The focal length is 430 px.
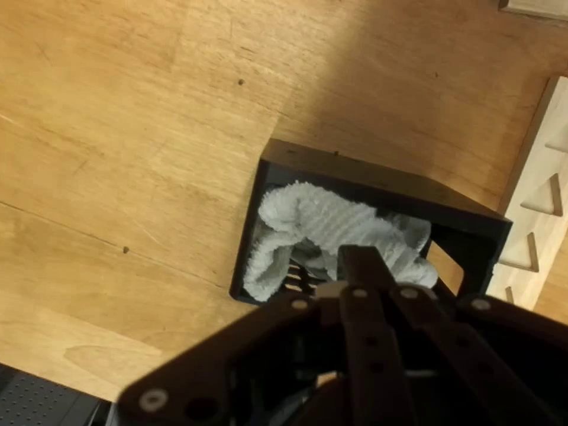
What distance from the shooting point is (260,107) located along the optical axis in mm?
339

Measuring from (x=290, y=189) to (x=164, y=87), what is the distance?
0.179 metres

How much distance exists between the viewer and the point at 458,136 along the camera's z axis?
343 mm

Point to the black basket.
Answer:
(373, 168)

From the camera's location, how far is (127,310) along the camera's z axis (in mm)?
382

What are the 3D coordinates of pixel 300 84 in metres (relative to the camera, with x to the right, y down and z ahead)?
(0.013, -0.099, 0.334)

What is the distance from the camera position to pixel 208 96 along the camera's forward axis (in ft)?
1.104

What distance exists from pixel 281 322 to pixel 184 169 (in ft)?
0.856

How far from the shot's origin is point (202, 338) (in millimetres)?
388

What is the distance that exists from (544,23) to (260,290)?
0.287 metres

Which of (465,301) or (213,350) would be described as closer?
(213,350)

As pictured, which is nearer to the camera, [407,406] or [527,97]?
[407,406]

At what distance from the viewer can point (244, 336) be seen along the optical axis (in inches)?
4.13

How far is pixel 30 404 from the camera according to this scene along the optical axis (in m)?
1.029

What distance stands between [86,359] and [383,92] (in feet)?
1.138

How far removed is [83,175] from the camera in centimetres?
35.3

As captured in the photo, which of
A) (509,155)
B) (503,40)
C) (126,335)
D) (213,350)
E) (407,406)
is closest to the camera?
(407,406)

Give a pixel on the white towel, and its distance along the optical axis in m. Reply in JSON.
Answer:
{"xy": [344, 221], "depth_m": 0.210}

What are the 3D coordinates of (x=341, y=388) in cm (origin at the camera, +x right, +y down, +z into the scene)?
(1.2, 3.6, 8.9)
